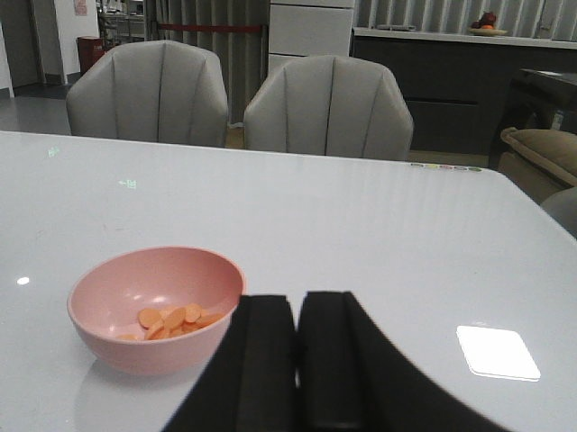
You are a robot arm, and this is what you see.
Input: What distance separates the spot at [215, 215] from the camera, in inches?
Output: About 24.5 in.
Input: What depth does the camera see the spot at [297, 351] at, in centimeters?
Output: About 9.8 cm.
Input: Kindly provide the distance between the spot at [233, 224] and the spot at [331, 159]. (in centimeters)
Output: About 36.0 cm.
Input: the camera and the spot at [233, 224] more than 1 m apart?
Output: No.
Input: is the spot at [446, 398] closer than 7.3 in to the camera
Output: Yes.
